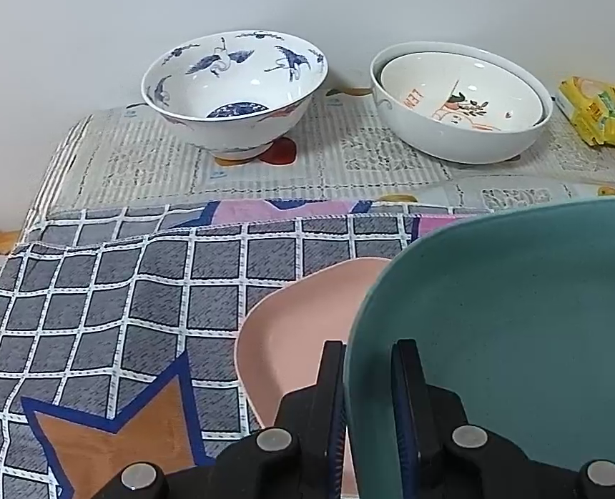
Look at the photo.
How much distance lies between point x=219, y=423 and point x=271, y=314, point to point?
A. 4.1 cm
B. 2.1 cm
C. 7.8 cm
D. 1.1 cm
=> C. 7.8 cm
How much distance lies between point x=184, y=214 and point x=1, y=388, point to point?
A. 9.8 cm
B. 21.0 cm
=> B. 21.0 cm
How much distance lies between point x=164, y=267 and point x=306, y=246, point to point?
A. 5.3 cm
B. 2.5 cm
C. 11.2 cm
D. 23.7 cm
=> C. 11.2 cm
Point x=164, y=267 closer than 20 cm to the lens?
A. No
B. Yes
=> A. No
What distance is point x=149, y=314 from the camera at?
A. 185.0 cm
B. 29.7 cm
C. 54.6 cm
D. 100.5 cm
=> B. 29.7 cm
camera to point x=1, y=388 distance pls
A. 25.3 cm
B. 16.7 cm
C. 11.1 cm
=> A. 25.3 cm
